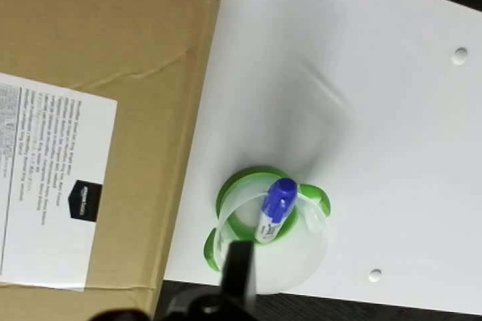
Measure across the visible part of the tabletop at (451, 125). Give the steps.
Real size: about 30.4 cm
Opposite edges: (422, 308), (470, 9)
Size in the image = sqrt((470 - 422)^2 + (308 - 9)^2) = 303 px
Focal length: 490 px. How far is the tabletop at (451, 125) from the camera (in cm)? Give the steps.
Depth = focal length * real size / size in the image = 490 * 30.4 / 303 = 49.2 cm
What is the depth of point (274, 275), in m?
0.46
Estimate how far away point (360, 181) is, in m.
0.46
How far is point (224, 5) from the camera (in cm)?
36.6
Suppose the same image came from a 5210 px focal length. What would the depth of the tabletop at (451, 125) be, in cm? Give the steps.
Depth = focal length * real size / size in the image = 5210 * 30.4 / 303 = 522.7 cm
